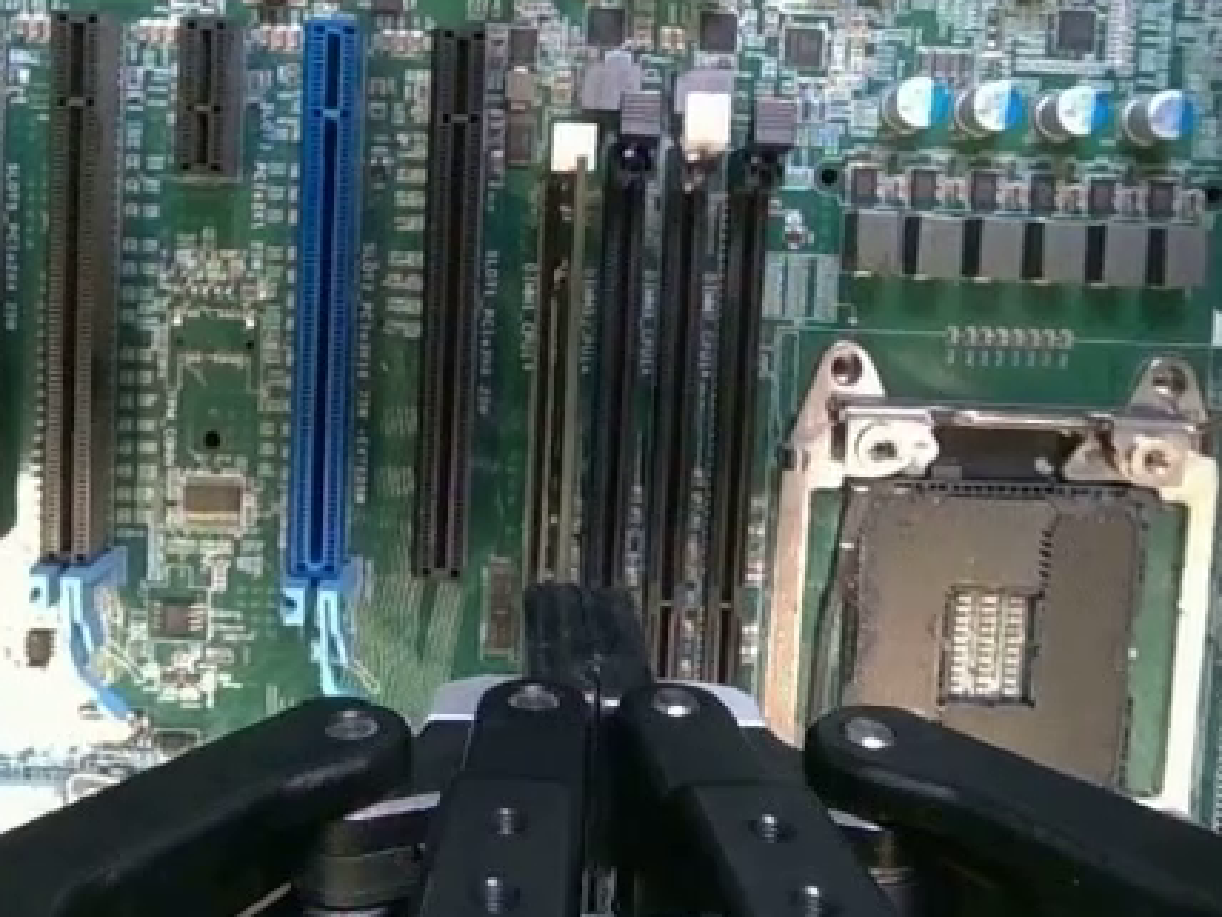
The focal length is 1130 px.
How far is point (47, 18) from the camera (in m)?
0.18
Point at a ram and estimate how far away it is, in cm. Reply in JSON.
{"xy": [563, 369], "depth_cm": 18.7}
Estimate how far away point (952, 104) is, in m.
0.19
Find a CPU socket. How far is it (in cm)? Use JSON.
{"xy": [992, 595], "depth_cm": 19.2}
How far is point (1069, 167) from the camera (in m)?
0.19
